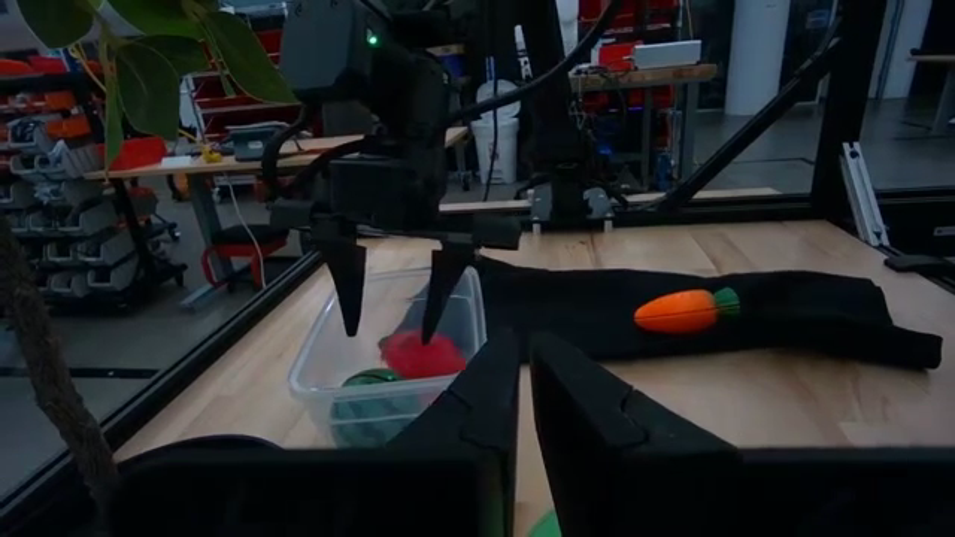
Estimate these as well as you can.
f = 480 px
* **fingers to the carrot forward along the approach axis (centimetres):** 30.6
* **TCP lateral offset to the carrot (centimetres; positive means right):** 17.4
